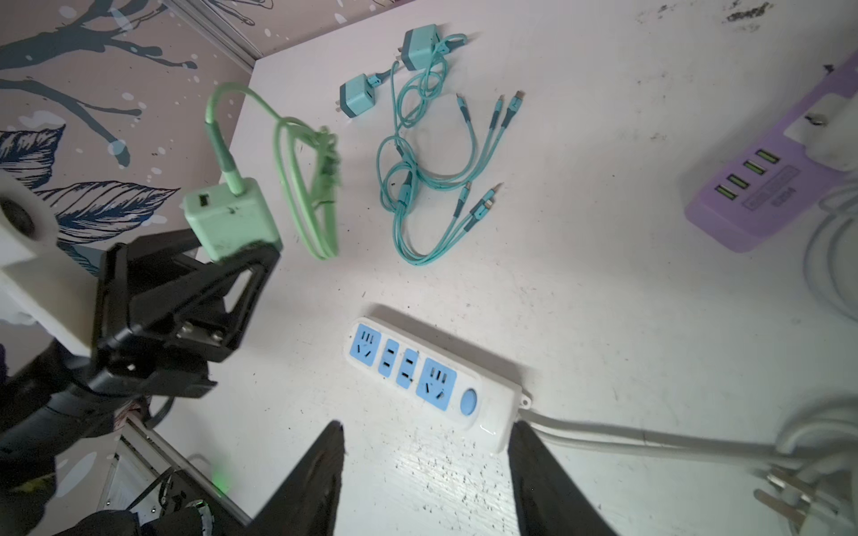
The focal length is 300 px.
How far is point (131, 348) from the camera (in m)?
0.17
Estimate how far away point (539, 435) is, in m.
0.25
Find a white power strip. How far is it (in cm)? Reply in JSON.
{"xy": [454, 387], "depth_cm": 26.8}
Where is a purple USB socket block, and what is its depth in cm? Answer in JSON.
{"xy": [746, 203], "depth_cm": 20.2}
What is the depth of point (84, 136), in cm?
49.3
